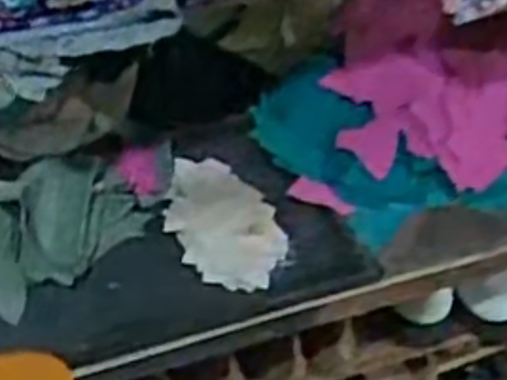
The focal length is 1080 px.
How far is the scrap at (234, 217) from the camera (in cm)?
96.8
